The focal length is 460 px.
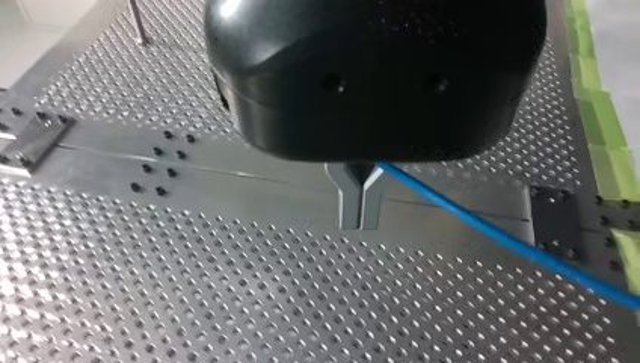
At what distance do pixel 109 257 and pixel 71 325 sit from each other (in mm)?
75

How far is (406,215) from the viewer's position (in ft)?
1.69

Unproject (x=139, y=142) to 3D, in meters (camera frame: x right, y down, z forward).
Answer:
(-0.232, -0.066, 0.576)

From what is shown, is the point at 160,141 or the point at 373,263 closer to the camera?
the point at 373,263

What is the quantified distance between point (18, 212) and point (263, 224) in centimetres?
26.7

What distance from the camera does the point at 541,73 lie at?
0.69 m

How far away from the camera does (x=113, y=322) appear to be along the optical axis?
423 mm

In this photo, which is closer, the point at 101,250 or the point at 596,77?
the point at 101,250

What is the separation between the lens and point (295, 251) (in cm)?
47.9

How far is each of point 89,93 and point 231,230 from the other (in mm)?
321

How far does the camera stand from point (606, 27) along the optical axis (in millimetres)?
787

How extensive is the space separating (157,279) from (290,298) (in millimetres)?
133

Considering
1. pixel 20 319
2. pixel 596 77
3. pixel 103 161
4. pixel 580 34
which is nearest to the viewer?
pixel 20 319

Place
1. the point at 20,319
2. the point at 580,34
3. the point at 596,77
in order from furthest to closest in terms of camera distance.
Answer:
the point at 580,34 > the point at 596,77 > the point at 20,319

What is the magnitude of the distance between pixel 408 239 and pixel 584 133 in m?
0.31

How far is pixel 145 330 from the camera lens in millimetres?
420

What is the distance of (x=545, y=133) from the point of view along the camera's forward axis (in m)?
0.61

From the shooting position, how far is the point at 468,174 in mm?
557

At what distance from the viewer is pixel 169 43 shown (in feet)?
2.37

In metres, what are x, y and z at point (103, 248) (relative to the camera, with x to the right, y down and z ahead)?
(-0.229, 0.055, 0.476)

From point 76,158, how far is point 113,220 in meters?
0.12

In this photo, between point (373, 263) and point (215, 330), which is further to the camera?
point (373, 263)

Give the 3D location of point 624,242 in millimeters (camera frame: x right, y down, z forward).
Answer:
(322, 50, 496)
